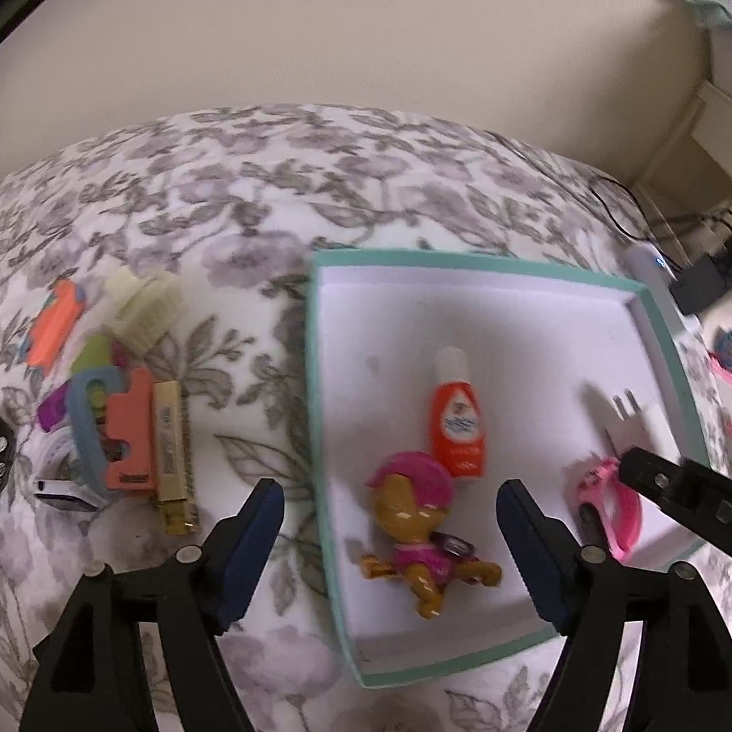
Could you tell me the width of the orange-and-white bottle seen at column 457, row 427?
The orange-and-white bottle seen at column 457, row 427: about 26 millimeters.
Which lies at the greater depth: the orange-and-white bottle seen at column 457, row 427 or the toy dog seen at column 413, row 489?
The orange-and-white bottle is the more distant one.
